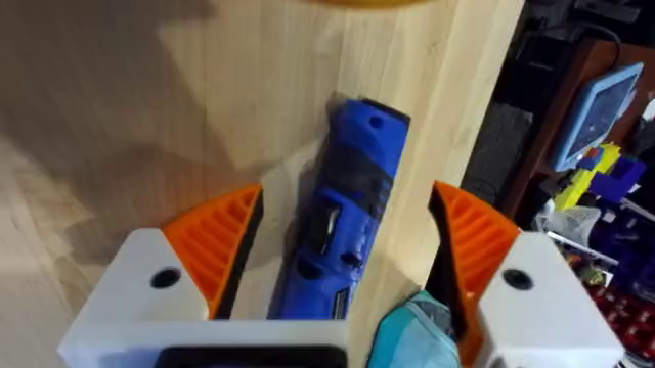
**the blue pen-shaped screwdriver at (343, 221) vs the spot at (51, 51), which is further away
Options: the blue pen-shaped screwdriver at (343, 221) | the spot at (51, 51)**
the blue pen-shaped screwdriver at (343, 221)

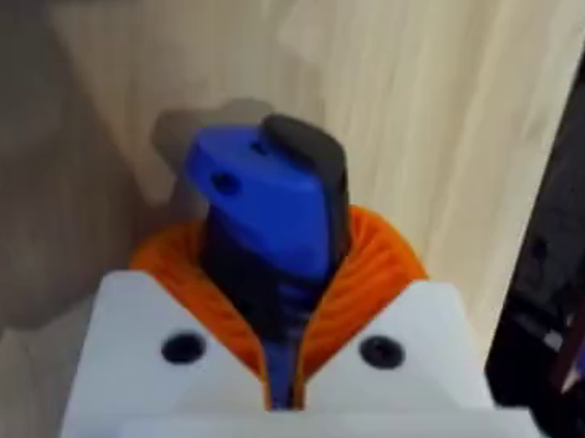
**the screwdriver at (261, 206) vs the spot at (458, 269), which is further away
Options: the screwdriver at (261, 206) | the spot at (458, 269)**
the spot at (458, 269)

